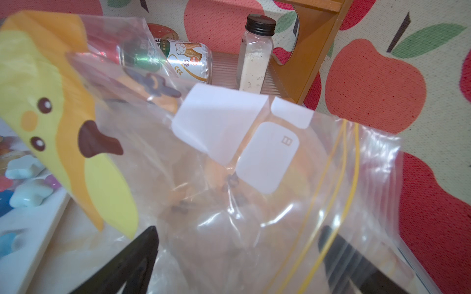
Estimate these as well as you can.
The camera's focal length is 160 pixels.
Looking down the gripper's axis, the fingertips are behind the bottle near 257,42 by 20.9 cm.
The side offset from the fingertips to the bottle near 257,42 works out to 2.8 cm right.
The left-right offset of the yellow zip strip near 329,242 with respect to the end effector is 4.9 cm right.
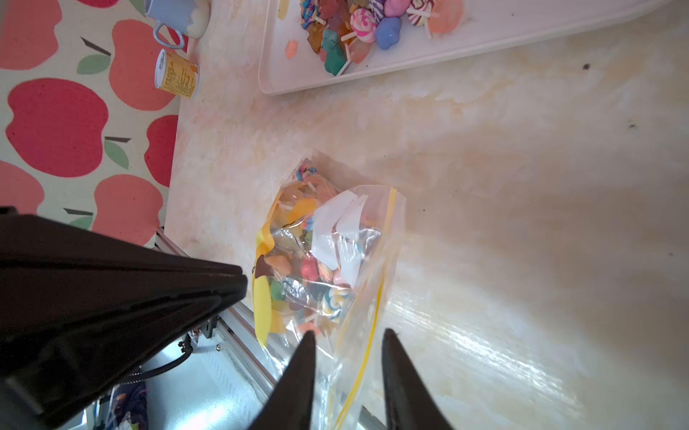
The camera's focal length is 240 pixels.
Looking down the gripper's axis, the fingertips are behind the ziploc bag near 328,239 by 6.5 cm.
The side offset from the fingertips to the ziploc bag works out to 1.2 cm left.
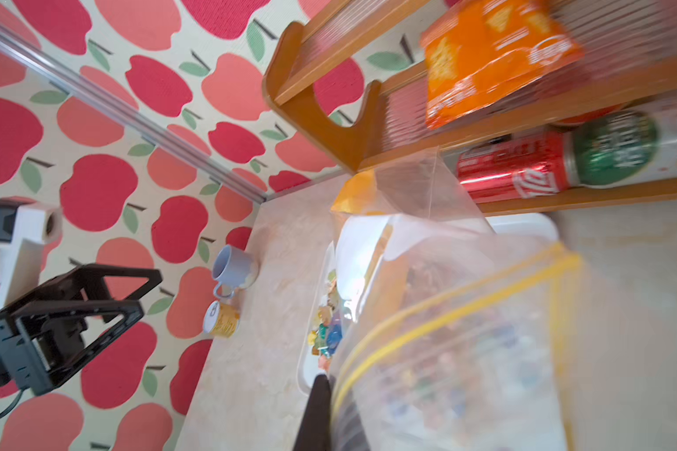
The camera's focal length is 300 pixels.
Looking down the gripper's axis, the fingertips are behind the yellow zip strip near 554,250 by 22.0 cm.
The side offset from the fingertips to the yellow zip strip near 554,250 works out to 25.0 cm right.
